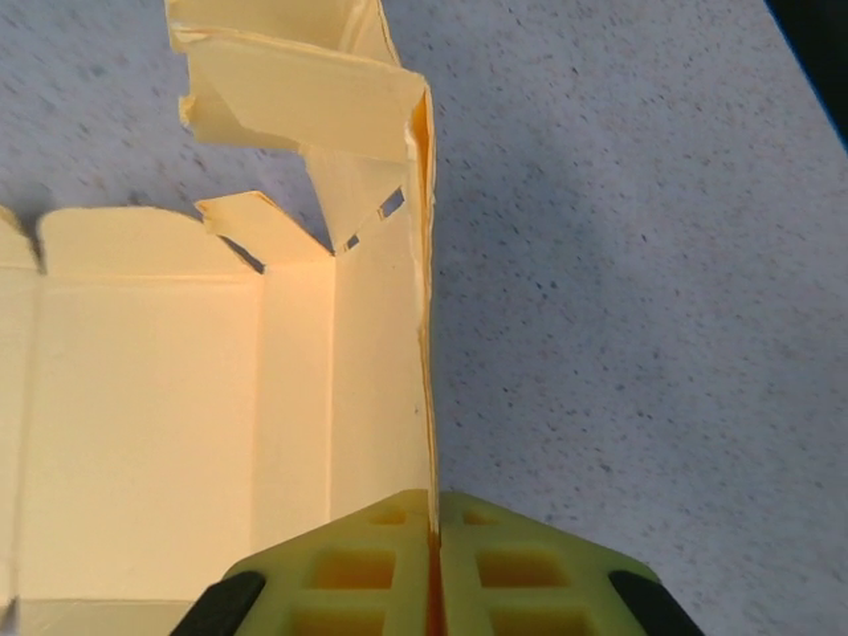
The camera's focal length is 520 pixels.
The paper box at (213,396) lies roughly 17 cm from the fingertips.
